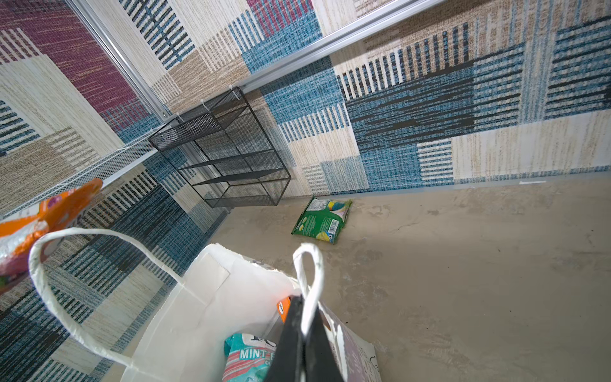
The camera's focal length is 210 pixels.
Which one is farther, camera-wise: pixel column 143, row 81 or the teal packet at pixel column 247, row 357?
pixel column 143, row 81

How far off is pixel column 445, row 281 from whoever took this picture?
37.4 cm

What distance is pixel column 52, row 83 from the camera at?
56.9 cm

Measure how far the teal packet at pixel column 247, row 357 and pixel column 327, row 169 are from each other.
51.3 cm

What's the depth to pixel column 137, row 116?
73.2 cm

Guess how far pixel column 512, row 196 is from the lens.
43.6 cm

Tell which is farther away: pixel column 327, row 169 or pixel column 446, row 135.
pixel column 327, row 169

